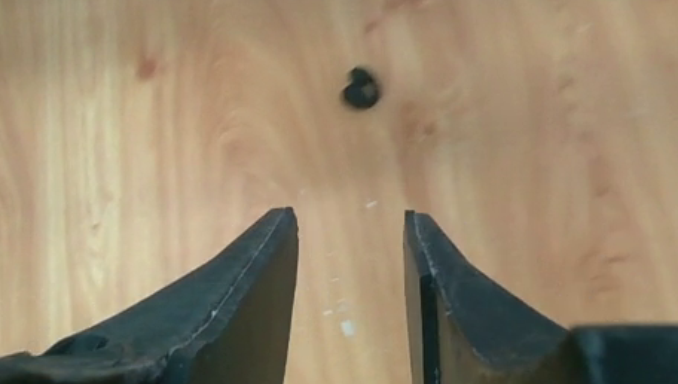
Depth-wise, of the surface at (448, 247) and the surface at (202, 91), the nearer is the surface at (448, 247).
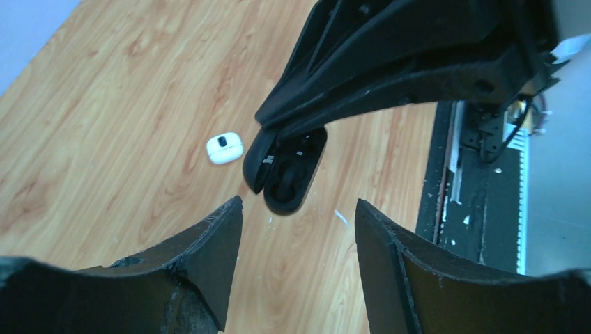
Depth-wise, of the surface at (266, 105) and the surface at (88, 63), the nearer is the surface at (266, 105).
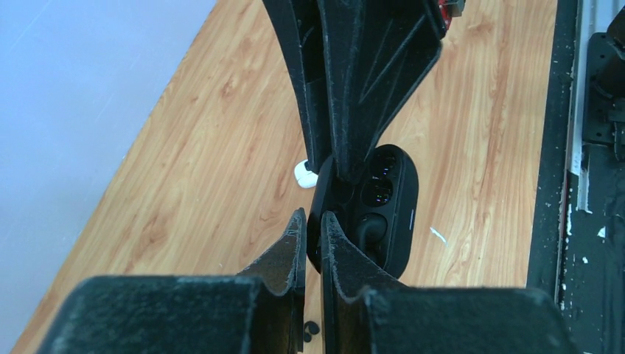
Depth-wise, of the surface at (543, 195) and the surface at (395, 52), the nearer is the surface at (395, 52).
